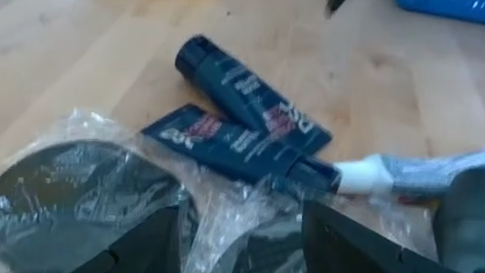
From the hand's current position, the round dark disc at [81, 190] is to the left.
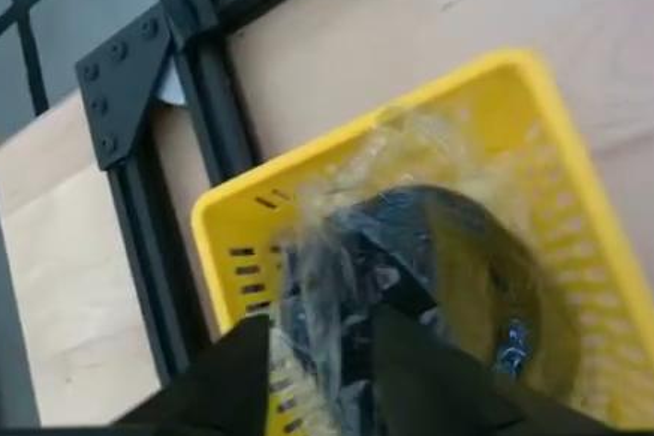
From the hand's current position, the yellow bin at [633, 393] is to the right.
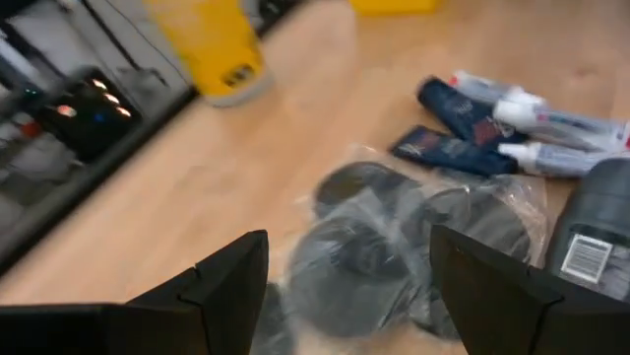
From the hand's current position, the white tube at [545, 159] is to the right.
